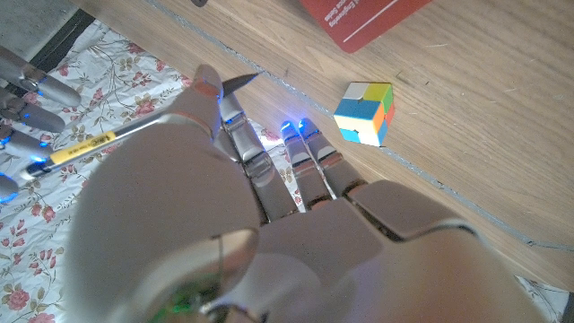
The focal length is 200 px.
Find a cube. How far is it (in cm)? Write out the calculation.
Position in the image: (365, 113)
Endpoints: (337, 106), (392, 116)
Span in the image = √((392 - 337)² + (116 - 106)²) = 56 px
True span ≈ 6.6 cm
Depth = focal length × true span / span in the image = 200 × 6.6 / 56 = 23.6 cm
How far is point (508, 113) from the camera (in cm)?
18.2
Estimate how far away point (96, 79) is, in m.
0.588
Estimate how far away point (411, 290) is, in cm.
4.5
